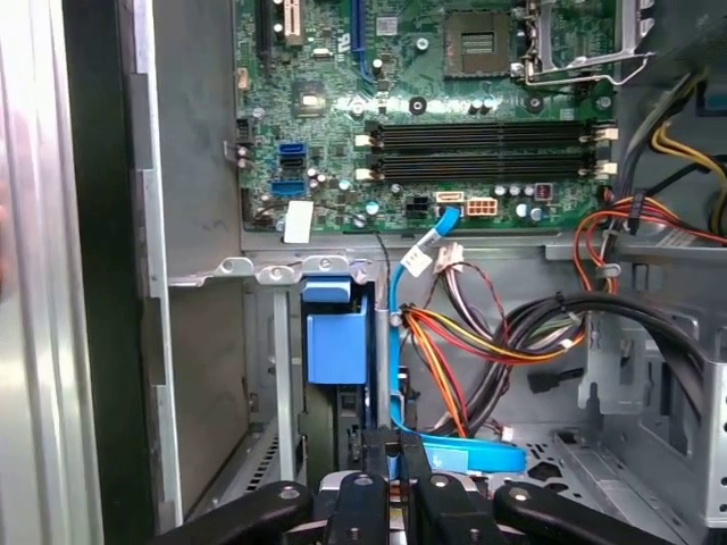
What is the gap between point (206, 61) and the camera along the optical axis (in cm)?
25.9

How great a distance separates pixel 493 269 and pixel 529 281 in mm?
27

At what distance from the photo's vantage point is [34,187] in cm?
33.3

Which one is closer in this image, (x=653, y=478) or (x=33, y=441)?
(x=653, y=478)

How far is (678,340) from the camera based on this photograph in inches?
8.19

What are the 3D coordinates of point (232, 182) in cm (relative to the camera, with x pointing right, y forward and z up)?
(-8.7, 29.7, 6.4)

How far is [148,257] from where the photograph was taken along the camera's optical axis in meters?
0.158

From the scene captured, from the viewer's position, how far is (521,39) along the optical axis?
0.940ft

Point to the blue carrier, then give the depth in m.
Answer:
(337, 342), 0.167 m

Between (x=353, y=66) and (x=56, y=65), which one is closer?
(x=353, y=66)

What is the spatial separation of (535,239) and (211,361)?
224 mm

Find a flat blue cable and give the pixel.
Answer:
[477,458]

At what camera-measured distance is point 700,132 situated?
11.62 inches

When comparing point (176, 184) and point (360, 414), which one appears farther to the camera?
point (176, 184)

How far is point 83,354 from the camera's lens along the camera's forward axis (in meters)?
0.344

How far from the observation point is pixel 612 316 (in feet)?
0.848

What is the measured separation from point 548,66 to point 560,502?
0.872 ft

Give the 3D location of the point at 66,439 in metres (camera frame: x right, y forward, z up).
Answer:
(-0.235, 0.351, -0.128)
